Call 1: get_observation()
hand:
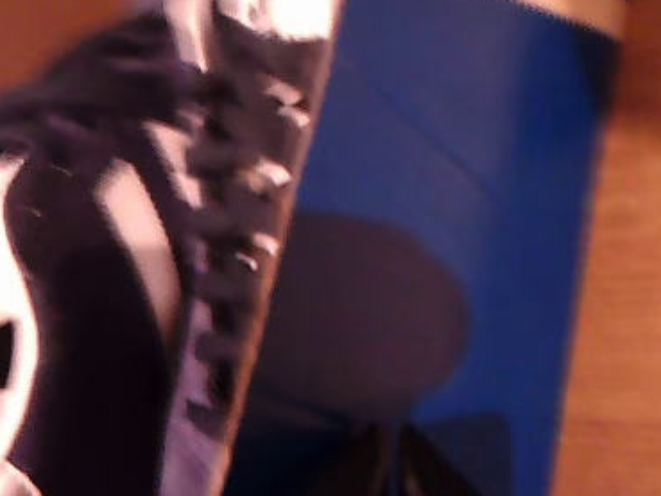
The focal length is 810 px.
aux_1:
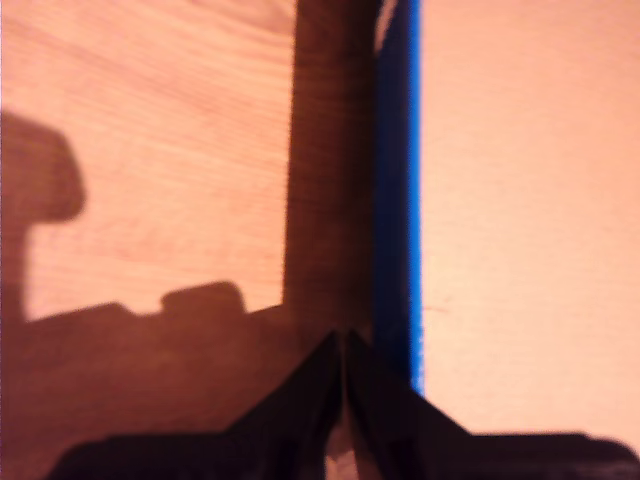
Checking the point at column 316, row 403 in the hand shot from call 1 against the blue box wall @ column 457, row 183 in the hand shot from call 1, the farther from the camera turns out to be the blue box wall @ column 457, row 183 in the hand shot from call 1.
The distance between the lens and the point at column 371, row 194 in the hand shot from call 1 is 0.146 meters.
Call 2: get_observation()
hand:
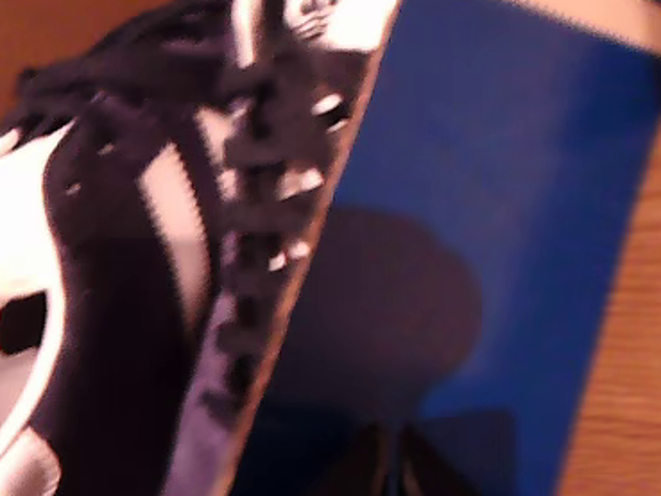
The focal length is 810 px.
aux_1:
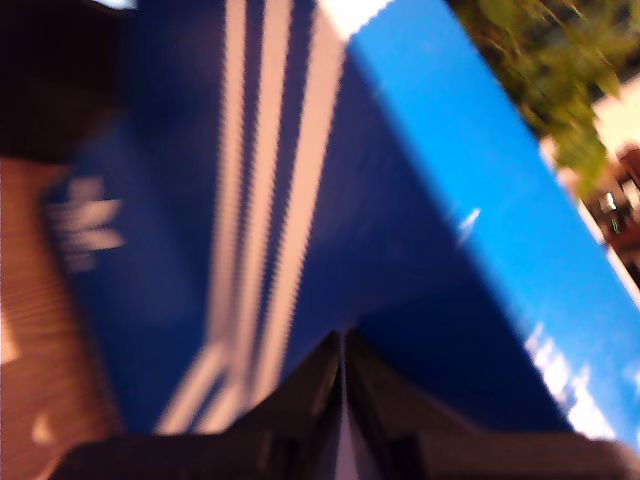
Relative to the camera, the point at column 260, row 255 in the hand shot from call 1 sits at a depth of 0.127 meters.
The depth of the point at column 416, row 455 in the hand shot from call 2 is 0.115 meters.
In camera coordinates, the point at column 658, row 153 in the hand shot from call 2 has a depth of 0.218 meters.
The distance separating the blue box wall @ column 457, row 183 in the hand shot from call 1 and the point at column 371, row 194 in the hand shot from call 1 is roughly 0.027 meters.
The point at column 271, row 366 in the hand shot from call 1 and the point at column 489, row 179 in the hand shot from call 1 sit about 0.073 meters from each other.
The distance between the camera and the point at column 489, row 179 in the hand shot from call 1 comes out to 0.175 meters.
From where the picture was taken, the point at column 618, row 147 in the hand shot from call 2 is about 0.197 meters away.
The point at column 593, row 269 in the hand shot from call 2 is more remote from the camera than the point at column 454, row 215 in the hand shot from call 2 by 0.050 meters.
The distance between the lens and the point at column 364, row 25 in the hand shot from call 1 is 0.144 meters.
